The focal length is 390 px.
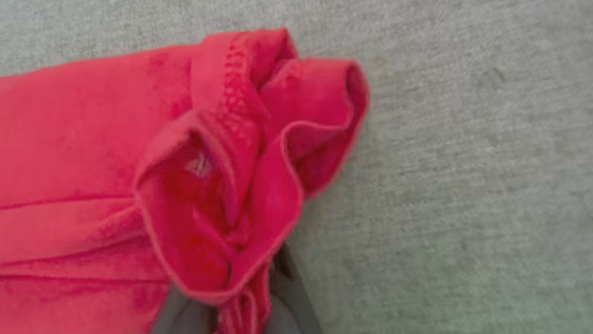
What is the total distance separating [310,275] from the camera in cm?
9.4

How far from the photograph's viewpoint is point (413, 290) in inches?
3.45

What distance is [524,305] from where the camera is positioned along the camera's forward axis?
0.08 m

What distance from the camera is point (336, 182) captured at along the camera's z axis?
9.8 cm

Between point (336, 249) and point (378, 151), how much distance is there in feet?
0.08

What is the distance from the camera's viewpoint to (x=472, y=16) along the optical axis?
0.328ft

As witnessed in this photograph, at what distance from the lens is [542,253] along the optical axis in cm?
8.4

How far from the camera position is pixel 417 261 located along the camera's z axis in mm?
89

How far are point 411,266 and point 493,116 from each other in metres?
0.04

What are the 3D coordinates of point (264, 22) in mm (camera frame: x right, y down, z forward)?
(-10, -42, 114)

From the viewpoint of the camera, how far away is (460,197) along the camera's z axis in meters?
0.09

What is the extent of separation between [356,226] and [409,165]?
1.9 centimetres

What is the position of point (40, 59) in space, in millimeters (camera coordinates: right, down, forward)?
(-90, -38, 126)

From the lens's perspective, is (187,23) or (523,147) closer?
(523,147)

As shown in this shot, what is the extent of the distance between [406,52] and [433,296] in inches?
2.30

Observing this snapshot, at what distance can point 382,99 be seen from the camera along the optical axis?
0.10m

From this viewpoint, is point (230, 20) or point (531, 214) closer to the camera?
point (531, 214)

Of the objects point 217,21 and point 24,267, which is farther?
point 217,21

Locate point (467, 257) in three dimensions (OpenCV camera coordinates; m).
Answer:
(0.036, 0.020, 0.087)
